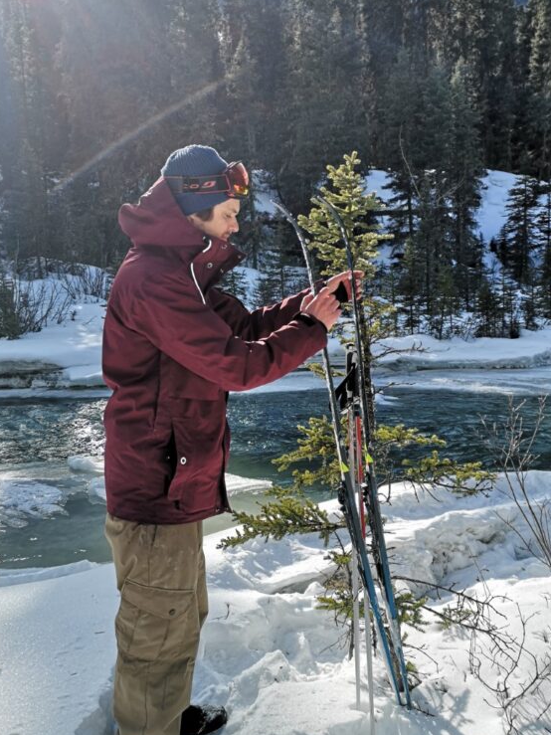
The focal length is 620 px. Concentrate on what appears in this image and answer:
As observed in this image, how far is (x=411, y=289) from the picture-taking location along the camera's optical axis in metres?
24.4

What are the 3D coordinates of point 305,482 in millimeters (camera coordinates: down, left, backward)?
(700, -186, -3755)

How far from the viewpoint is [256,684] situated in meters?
2.94

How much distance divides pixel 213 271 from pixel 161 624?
1324 millimetres

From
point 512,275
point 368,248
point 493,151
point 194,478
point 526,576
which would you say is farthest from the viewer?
point 493,151

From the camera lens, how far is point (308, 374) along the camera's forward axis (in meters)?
17.4

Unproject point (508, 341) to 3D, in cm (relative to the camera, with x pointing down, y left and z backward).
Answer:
(-89, -802, -2099)

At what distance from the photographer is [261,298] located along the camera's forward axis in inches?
952

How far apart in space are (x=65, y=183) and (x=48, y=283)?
1005 centimetres

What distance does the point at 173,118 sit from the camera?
1129 inches

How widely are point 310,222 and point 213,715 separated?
265 cm

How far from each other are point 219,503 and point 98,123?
3128cm

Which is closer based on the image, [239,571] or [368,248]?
[368,248]

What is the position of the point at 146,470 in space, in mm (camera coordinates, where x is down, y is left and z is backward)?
(364, 452, -2196)

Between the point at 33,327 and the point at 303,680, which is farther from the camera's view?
the point at 33,327

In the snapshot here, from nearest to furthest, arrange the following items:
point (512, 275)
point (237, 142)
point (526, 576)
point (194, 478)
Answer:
point (194, 478) → point (526, 576) → point (512, 275) → point (237, 142)

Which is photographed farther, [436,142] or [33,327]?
[436,142]

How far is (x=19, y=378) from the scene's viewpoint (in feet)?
53.0

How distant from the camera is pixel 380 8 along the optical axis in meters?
42.0

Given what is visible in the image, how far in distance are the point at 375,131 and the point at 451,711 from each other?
40.0 metres

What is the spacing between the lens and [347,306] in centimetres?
309

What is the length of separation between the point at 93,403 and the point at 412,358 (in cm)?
898

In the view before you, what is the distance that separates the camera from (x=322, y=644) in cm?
357
